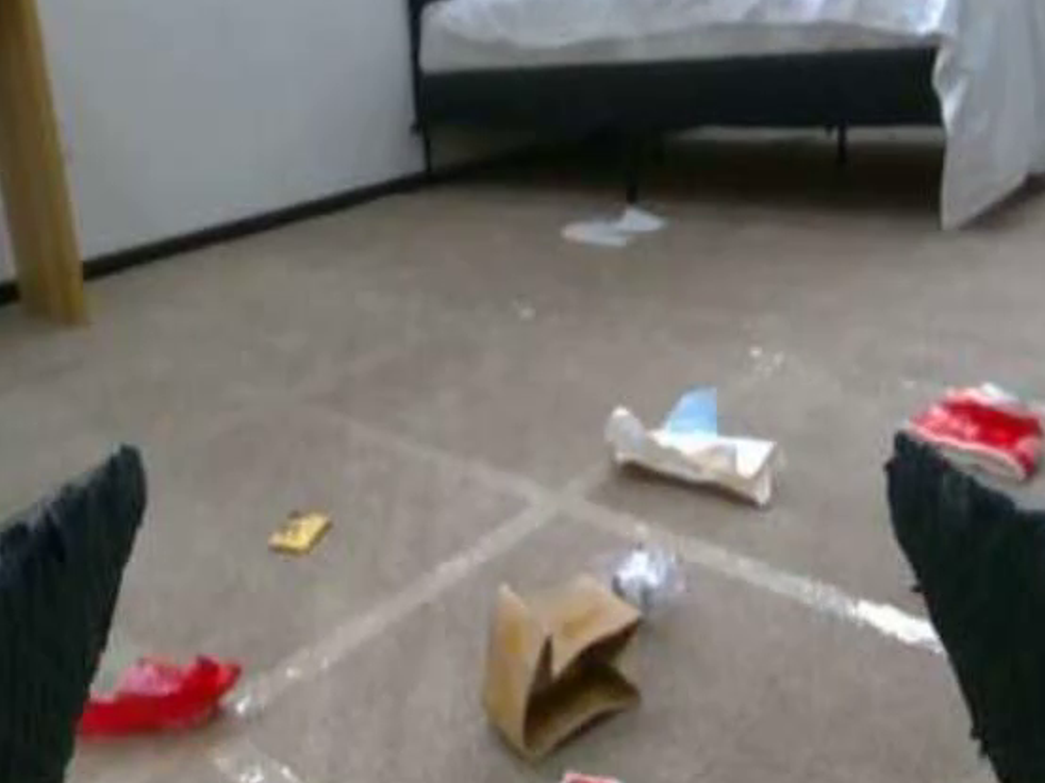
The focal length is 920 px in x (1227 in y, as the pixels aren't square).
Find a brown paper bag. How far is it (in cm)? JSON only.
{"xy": [555, 672], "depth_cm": 82.2}
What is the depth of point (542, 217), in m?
2.857
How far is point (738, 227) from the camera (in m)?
2.467
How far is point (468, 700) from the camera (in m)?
0.883
